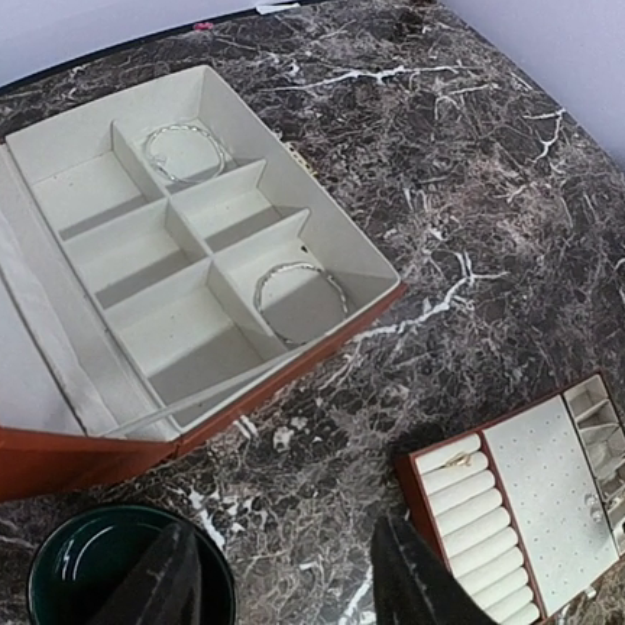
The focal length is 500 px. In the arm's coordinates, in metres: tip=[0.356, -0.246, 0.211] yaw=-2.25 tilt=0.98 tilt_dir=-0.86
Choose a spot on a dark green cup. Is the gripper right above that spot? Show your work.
Dark green cup: at (90, 553)
Where the gripper would land: (217, 544)
Offset right in the image ≈ -0.055 m
Offset up in the image ≈ -0.008 m
Image right, in the arm's axes = (cos(yaw), sin(yaw)) = (cos(-2.25), sin(-2.25)) = (-0.628, -0.778)
Image up, in the arm's axes = (-sin(yaw), cos(yaw)) = (0.778, -0.628)
Move = offset right × image right + offset up × image up = -0.055 × (-0.628, -0.778) + (-0.008) × (0.778, -0.628) = (0.028, 0.048) m
New position = tip + move = (0.356, -0.246) + (0.028, 0.048) = (0.384, -0.198) m
Distance to move = √(0.028² + 0.048²) = 0.056 m
Lined up (within 0.02 m)? 0.056 ≥ 0.02, so no
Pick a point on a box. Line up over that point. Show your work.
Box: at (64, 300)
Where the gripper would land: (217, 544)
Offset right in the image ≈ -0.084 m
Offset up in the image ≈ 0.117 m
Image right, in the arm's axes = (cos(yaw), sin(yaw)) = (cos(-2.25), sin(-2.25)) = (-0.628, -0.778)
Image up, in the arm's axes = (-sin(yaw), cos(yaw)) = (0.778, -0.628)
Move = offset right × image right + offset up × image up = -0.084 × (-0.628, -0.778) + 0.117 × (0.778, -0.628) = (0.144, -0.008) m
New position = tip + move = (0.356, -0.246) + (0.144, -0.008) = (0.500, -0.254) m
Distance to move = √(0.144² + (-0.008)²) = 0.144 m
Already lined up (within 0.02 m)? 0.144 ≥ 0.02, so no
